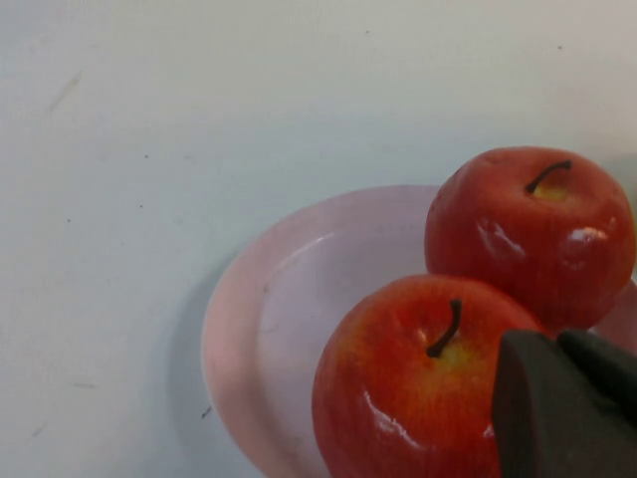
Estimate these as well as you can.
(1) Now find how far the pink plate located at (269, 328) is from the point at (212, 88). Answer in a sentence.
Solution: The point at (212, 88) and the pink plate located at (269, 328) sit about 24.7 cm from each other.
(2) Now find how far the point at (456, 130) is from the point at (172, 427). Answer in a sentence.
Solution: The point at (172, 427) and the point at (456, 130) sit about 25.7 cm from each other.
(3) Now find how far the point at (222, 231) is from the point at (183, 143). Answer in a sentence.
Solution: The point at (183, 143) and the point at (222, 231) sit about 9.9 cm from each other.
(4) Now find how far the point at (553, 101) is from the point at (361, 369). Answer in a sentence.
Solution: The point at (361, 369) and the point at (553, 101) sit about 30.8 cm from each other.
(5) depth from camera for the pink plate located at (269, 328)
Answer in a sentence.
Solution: Seen from the camera, the pink plate located at (269, 328) lies at a depth of 28.6 cm.
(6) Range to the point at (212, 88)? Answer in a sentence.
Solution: From the viewpoint of this photo, the point at (212, 88) is 46.4 cm away.
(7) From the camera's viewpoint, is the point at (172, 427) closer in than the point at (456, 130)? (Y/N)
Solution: Y.
